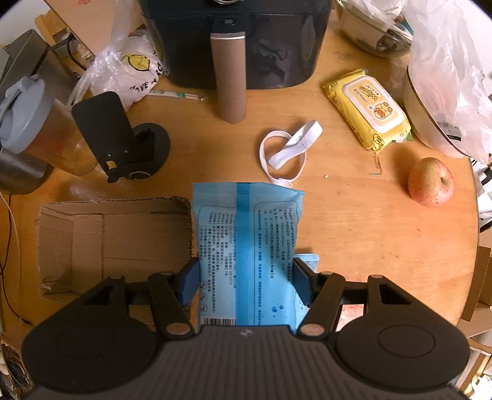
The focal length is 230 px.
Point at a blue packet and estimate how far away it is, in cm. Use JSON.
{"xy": [246, 224], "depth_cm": 12.6}
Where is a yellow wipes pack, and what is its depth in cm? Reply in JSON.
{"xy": [378, 121], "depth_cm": 26.8}
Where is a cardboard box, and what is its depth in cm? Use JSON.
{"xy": [89, 242], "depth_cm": 26.5}
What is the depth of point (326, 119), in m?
0.31
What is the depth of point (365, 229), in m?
0.28
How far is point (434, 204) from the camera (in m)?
0.25
